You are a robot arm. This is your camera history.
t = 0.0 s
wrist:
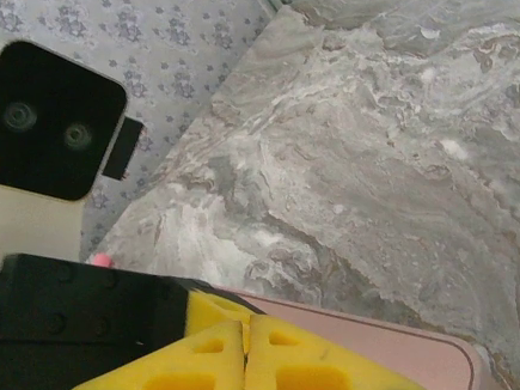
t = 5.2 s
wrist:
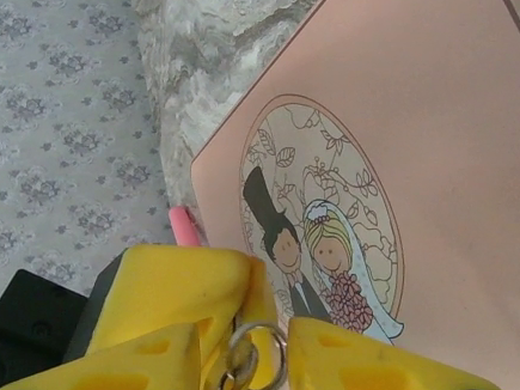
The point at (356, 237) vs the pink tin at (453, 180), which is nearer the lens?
The pink tin at (453, 180).
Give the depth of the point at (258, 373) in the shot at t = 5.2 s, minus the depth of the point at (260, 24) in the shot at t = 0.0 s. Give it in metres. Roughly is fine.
-0.71 meters.
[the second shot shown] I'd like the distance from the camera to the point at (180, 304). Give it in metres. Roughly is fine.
0.11 meters.
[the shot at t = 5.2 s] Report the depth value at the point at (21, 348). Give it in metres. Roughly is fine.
0.16 meters.
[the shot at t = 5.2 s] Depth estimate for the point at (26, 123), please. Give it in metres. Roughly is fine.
0.61 meters.
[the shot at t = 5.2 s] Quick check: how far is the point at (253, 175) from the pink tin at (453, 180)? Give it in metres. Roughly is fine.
0.12 meters.
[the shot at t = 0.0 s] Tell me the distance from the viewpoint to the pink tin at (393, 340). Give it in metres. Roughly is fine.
0.25 meters.
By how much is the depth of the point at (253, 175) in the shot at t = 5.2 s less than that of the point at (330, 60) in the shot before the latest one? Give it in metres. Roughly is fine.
0.36 meters.
